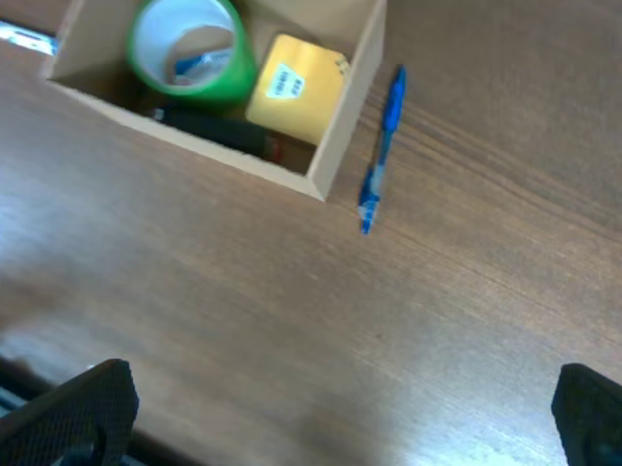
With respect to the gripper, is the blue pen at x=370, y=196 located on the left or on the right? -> right
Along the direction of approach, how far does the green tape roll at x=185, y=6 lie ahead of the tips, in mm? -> approximately 322 millimetres
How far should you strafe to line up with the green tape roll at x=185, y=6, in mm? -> 133 millimetres to the left
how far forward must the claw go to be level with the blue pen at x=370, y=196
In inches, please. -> approximately 10.6 inches
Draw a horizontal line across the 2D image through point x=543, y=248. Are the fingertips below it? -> yes
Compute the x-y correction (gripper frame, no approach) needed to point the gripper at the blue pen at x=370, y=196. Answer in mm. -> 18 millimetres to the right, then 62 millimetres down
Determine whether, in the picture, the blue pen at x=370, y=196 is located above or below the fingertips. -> above
